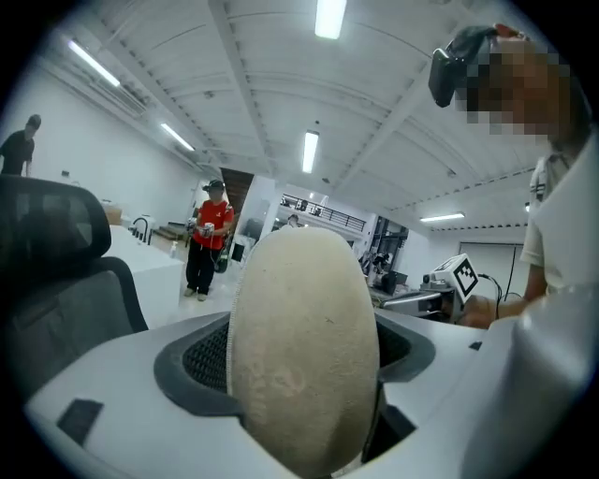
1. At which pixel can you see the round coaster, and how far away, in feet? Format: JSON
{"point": null, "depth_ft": null}
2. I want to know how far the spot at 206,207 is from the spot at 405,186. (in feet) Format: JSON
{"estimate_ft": 11.9}
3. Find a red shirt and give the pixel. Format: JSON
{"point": [209, 241]}
